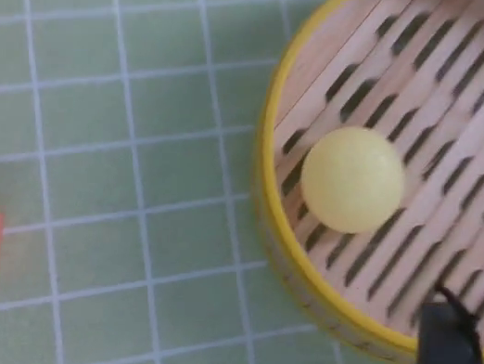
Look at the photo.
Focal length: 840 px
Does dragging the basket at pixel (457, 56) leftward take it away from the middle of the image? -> no
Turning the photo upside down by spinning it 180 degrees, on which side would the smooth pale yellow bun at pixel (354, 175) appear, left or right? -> left
